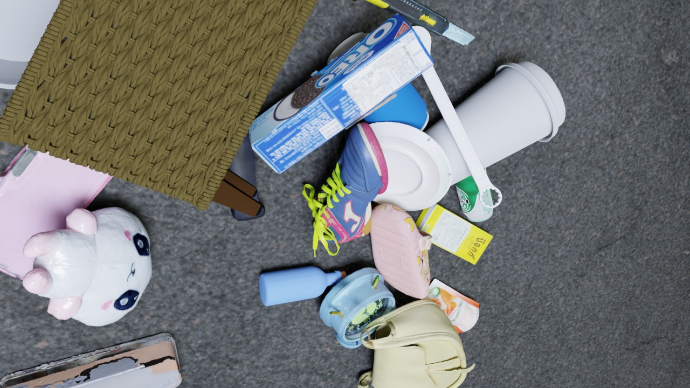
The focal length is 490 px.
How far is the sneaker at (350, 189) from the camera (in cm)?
63.7
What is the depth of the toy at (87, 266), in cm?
55.2
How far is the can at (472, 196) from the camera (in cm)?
80.7
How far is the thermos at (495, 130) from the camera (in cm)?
73.4
